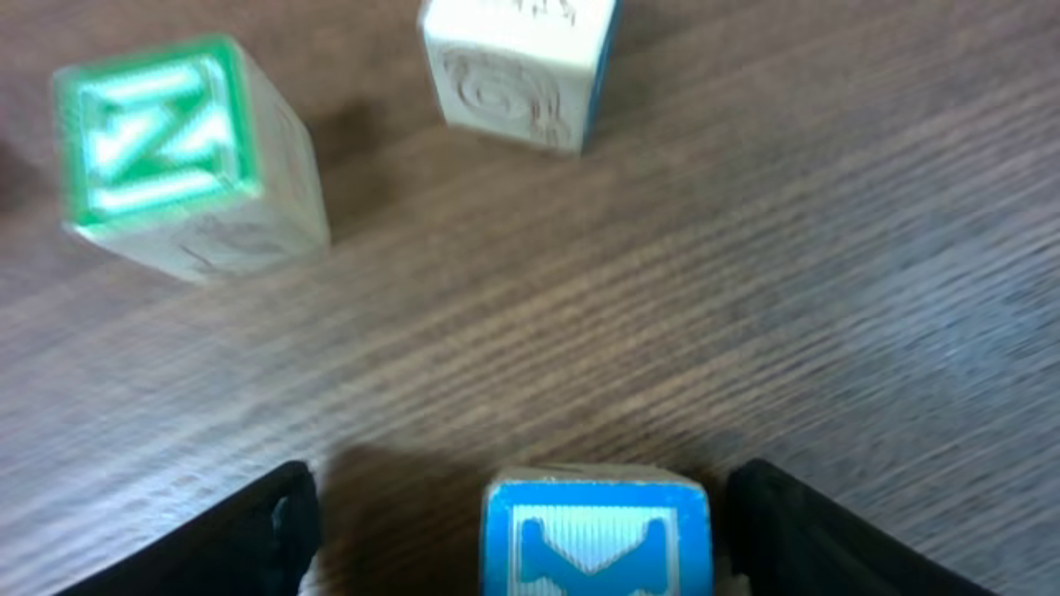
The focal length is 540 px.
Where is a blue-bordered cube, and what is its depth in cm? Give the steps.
Position in the image: (593, 528)
Edges: (482, 530), (709, 530)
Span in the image = 709 - 482 = 227 px
True span: about 3.0 cm
Distance from the camera = focal length * true span / span in the image = 540 * 3.0 / 227 = 7.1 cm
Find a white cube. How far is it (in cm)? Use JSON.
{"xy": [517, 50], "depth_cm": 8.8}
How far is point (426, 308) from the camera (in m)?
0.110
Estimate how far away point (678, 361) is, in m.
0.107
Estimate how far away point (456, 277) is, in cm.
11.1
